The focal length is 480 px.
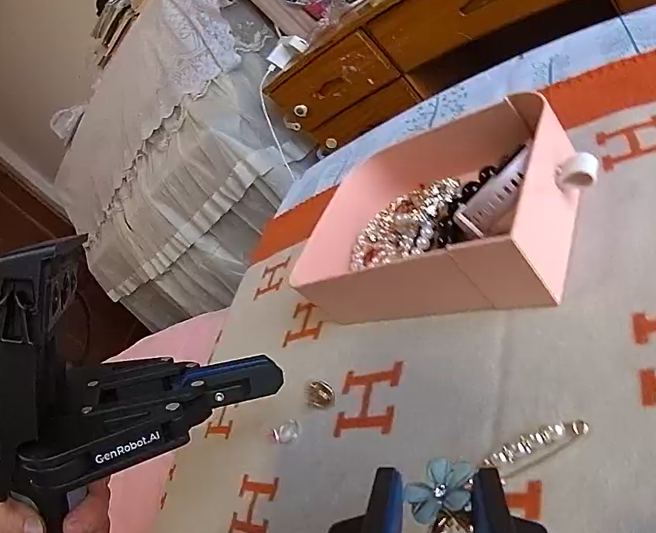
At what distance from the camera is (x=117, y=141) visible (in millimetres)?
1656

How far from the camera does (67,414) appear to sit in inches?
7.92

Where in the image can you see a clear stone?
(285,431)

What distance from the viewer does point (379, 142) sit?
510 millimetres

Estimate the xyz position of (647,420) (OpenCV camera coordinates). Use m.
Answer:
(0.114, 0.053, 0.135)

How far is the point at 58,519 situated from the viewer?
0.657 feet

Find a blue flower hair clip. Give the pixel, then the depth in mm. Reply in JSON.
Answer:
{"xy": [440, 493], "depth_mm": 114}

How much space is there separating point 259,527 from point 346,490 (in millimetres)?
77

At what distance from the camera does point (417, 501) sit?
11.6 cm

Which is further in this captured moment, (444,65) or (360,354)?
(444,65)

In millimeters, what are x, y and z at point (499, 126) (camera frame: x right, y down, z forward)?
(106, -94, 285)

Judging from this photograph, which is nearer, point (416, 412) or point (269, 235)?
point (416, 412)

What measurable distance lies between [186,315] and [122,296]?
1.610ft

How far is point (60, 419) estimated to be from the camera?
192 mm

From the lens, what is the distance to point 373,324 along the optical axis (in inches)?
11.70

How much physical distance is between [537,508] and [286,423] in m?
0.19

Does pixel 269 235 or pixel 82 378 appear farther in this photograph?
pixel 269 235

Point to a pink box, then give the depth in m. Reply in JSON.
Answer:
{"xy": [527, 259], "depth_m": 0.185}

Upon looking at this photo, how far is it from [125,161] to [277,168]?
0.71 meters

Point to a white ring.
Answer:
[582, 167]

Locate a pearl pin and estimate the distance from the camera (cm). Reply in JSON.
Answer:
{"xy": [535, 442], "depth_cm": 16.5}

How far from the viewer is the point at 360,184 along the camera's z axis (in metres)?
0.37
